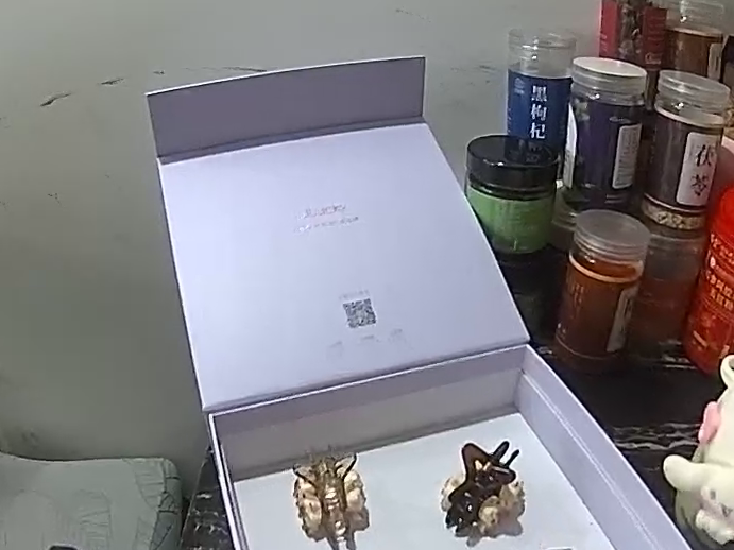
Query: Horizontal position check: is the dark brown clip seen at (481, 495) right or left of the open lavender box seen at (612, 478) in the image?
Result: left
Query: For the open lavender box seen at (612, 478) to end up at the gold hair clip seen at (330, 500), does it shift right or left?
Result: left
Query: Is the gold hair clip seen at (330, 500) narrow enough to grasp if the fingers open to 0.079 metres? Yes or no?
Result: yes
